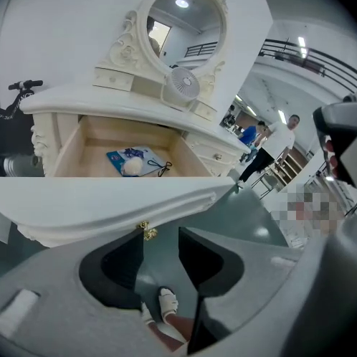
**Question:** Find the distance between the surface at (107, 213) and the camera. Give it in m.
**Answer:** 0.095 meters

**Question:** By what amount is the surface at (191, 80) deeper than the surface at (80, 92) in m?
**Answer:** 0.176 meters

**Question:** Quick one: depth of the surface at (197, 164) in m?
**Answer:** 0.296 meters

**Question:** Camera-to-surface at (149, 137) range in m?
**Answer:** 0.362 meters

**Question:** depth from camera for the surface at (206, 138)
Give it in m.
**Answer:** 0.410 meters

